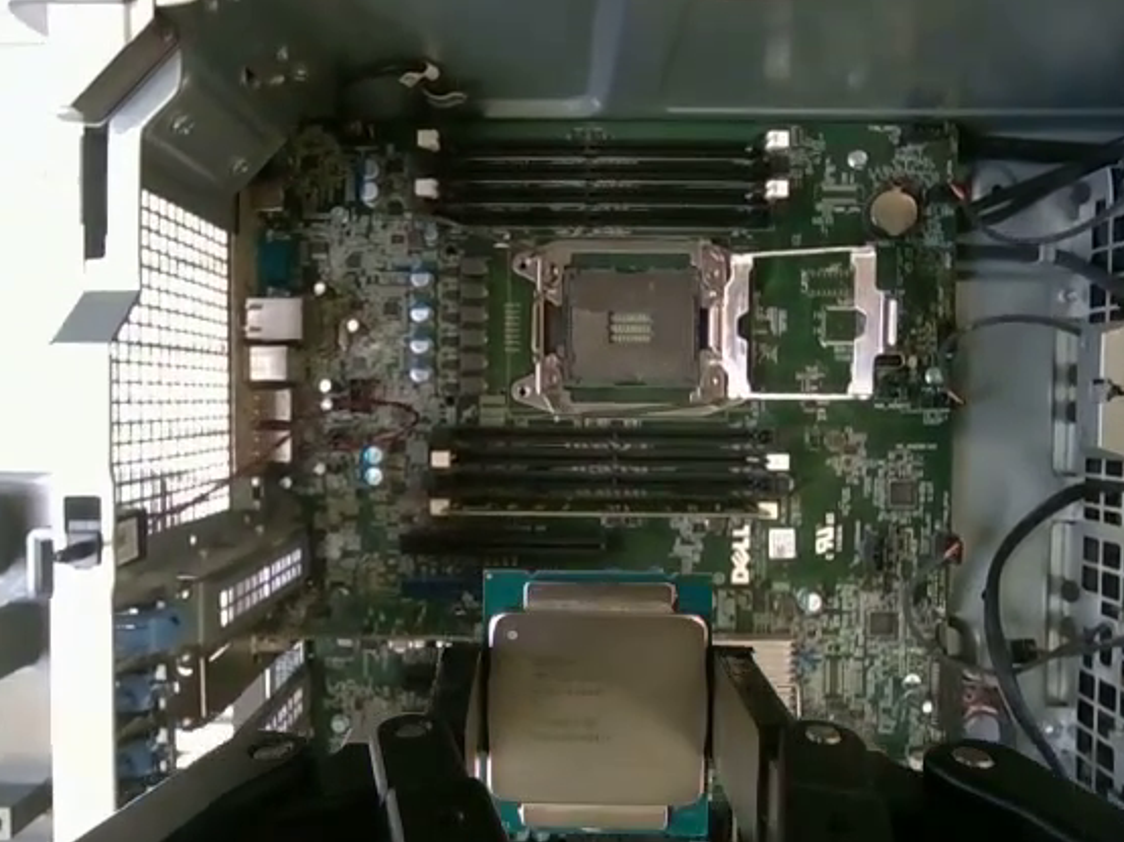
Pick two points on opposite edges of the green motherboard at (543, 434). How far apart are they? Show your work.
Physical span ≈ 29.0 cm
Opposite edges: (297, 430), (949, 441)
Span in pixels = sqrt((949 - 297)^2 + (441 - 430)^2) = 652 px
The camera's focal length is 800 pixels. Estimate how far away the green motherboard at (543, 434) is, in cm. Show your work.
Depth = focal length * physical span / span in pixels = 800 * 29.0 / 652 = 35.6 cm
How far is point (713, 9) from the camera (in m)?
0.255
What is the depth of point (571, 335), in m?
0.353
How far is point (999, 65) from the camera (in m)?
0.298
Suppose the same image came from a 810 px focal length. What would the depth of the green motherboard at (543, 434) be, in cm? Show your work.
Depth = focal length * physical span / span in pixels = 810 * 29.0 / 652 = 36.0 cm
